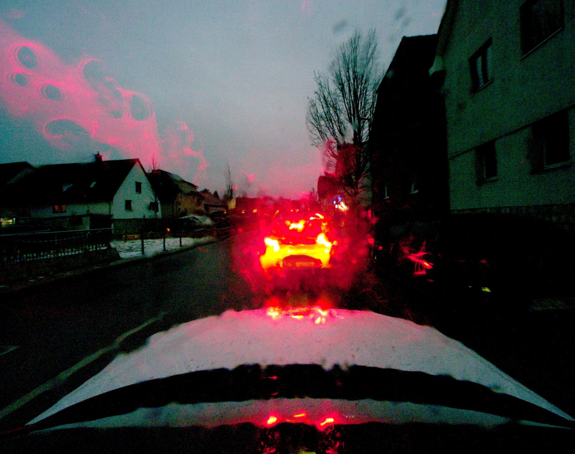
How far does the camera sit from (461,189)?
27.8ft

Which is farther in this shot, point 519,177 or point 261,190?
point 261,190

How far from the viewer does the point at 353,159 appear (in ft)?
31.1

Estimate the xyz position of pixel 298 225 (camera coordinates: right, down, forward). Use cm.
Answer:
(29, -5, 655)

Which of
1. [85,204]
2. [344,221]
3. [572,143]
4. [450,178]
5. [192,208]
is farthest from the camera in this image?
[192,208]

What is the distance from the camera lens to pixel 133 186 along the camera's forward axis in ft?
101

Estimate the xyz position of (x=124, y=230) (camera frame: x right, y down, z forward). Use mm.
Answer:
(-19173, 398, 29175)

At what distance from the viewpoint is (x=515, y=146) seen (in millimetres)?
6098

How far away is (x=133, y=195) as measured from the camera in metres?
31.0

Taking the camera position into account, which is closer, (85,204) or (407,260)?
(407,260)

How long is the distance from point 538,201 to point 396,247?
4.13 meters

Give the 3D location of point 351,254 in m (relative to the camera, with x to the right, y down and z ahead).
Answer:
(2.25, 0.93, 8.55)

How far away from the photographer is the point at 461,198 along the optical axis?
8.52m

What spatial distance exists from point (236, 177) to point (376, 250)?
21.5m

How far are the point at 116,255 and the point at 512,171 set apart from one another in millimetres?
12223

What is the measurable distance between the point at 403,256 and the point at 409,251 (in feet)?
0.88

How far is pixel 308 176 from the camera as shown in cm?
591

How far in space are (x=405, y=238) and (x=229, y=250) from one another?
8.46 metres

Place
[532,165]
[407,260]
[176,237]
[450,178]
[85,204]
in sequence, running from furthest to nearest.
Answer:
[85,204], [176,237], [450,178], [532,165], [407,260]

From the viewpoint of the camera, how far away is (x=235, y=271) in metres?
7.10

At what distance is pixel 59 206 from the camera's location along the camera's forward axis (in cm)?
2855

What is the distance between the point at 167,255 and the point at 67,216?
27.2 m

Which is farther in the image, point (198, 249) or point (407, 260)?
point (198, 249)
